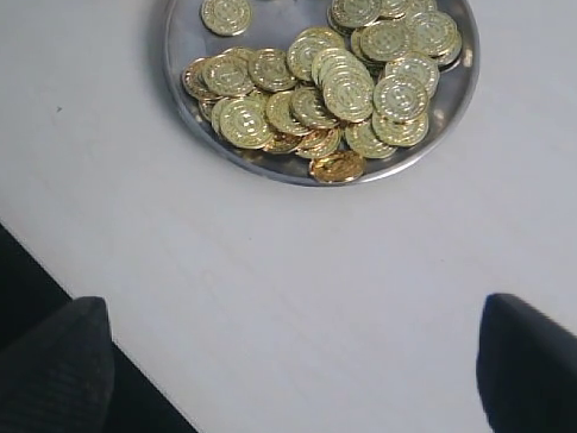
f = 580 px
Suppose the image is mirrored so that its left and right trade places. Is the plate at pixel (180, 2) then on the left or right side?
right
Would lifting the plate at pixel (180, 2) straight up in the picture leave it on the right side of the image?
no
